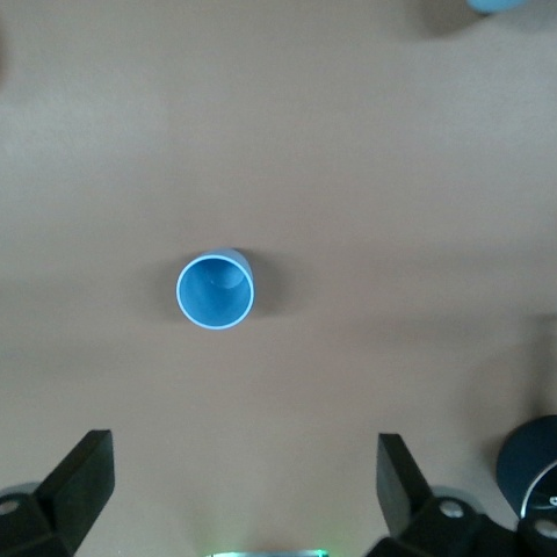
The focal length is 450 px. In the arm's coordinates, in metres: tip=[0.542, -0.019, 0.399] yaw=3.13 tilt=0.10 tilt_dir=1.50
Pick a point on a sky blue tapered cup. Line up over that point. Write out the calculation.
Sky blue tapered cup: pixel (215, 289)
Going straight down, the gripper lands at: (268, 257)
Offset right in the image ≈ -0.066 m
Offset up in the image ≈ -0.037 m
Image right, in the arm's axes = (cos(yaw), sin(yaw)) = (cos(3.13), sin(3.13)) = (-1.000, 0.012)
Image up, in the arm's axes = (-sin(yaw), cos(yaw)) = (-0.012, -1.000)
Move = offset right × image right + offset up × image up = -0.066 × (-1.000, 0.012) + (-0.037) × (-0.012, -1.000) = (0.066, 0.036) m
New position = tip + move = (0.542, -0.019) + (0.066, 0.036) = (0.608, 0.017) m
Distance to move = √(0.066² + 0.036²) = 0.075 m
Lined up to begin with (within 0.02 m)? 0.075 ≥ 0.02, so no
